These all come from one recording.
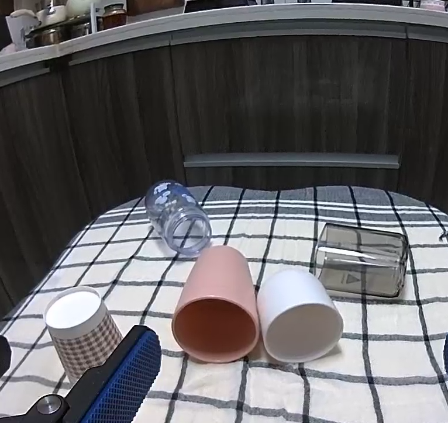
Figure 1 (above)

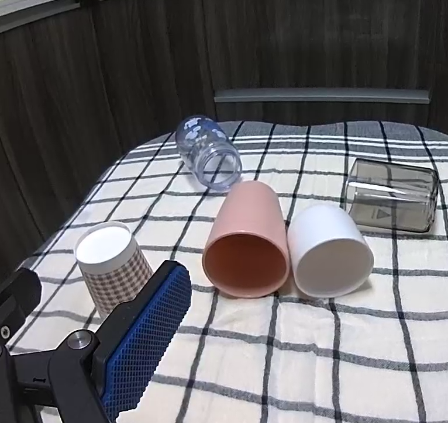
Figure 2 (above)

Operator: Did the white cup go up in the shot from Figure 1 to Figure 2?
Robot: yes
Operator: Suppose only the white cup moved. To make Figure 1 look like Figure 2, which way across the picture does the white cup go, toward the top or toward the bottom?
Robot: toward the top
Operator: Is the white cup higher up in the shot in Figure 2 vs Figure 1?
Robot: yes
